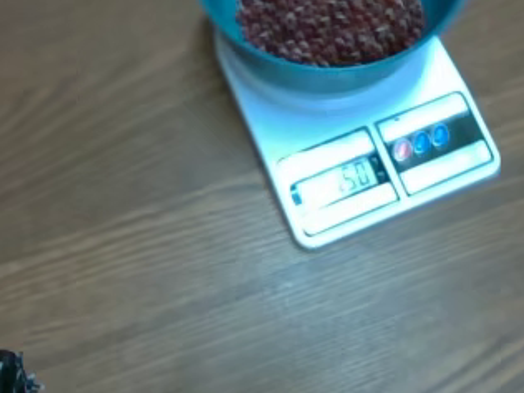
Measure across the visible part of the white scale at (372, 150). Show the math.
Real size: about 15.2 cm
Opposite edges: (258, 145), (452, 63)
Size in the image = sqrt((452 - 258)^2 + (145 - 63)^2) = 211 px
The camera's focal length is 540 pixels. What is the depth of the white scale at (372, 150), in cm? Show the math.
Depth = focal length * real size / size in the image = 540 * 15.2 / 211 = 38.9 cm
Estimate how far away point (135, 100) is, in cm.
40.2
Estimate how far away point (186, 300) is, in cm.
35.6
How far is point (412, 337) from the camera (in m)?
0.349
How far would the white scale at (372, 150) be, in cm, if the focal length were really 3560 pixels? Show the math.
Depth = focal length * real size / size in the image = 3560 * 15.2 / 211 = 256.5 cm
